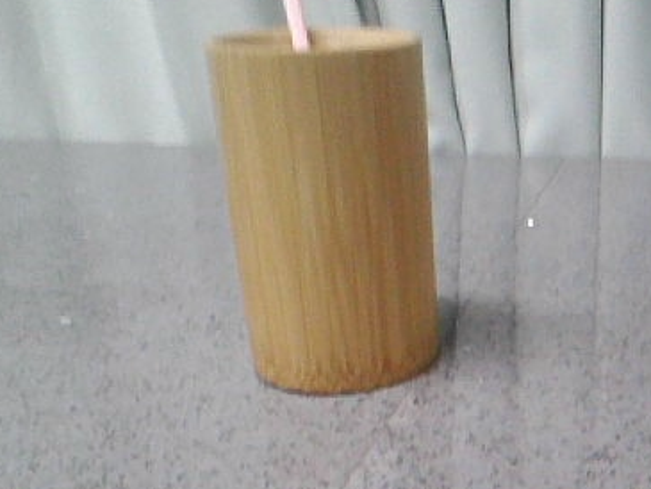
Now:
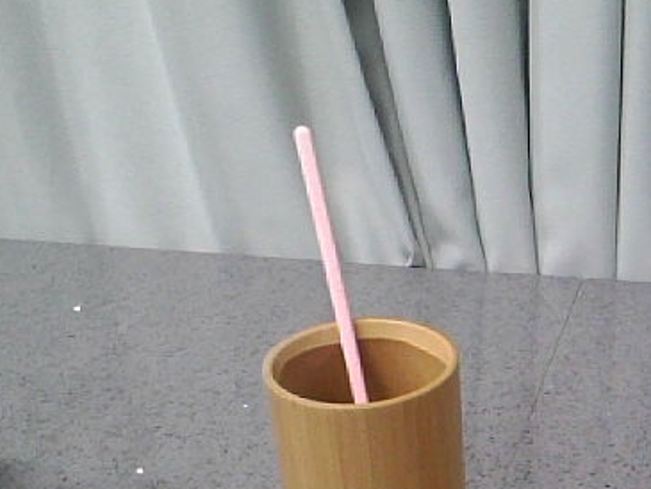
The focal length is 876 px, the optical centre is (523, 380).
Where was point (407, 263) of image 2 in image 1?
hidden
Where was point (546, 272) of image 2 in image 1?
[528, 151]
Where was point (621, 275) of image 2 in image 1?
[606, 151]
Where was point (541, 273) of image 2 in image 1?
[522, 154]
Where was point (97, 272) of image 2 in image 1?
[57, 156]
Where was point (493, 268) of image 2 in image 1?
[472, 148]
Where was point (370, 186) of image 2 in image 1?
hidden
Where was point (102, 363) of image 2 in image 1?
[54, 212]
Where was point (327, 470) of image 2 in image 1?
[273, 145]
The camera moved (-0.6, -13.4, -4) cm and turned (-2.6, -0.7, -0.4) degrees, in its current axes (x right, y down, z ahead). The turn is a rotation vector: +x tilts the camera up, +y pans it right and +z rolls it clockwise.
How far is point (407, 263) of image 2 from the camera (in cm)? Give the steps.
In image 1: hidden, so can't triangulate
Depth by eye ≈ 81.5 cm
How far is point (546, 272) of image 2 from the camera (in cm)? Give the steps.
In image 1: (528, 151)
Lens distortion: small
Without the rotation = (528, 151) rotated by (2.6, 0.7, 0.4) degrees = (541, 108)
Parallax in y = 108 − 272 = -164 px
Pixels from centre = 108 − 380 = -272 px
Depth = (focal length × move down − pixels from centre × move ahead) ÷ parallax = (876 × (-13.4) − (-272) × (-4)) ÷ (-164) = (-11738.4 − 1088) ÷ (-164) = -12826.4 ÷ (-164) = 78.2 cm
